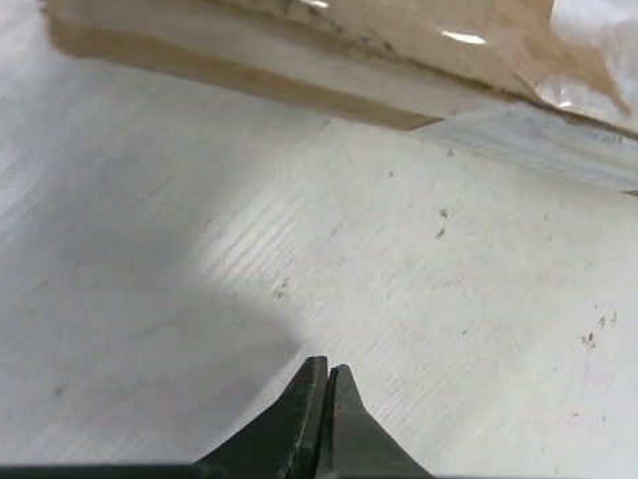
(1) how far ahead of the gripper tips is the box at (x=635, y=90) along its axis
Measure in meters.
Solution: About 0.014 meters.
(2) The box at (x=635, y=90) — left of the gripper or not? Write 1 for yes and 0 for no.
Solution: 0
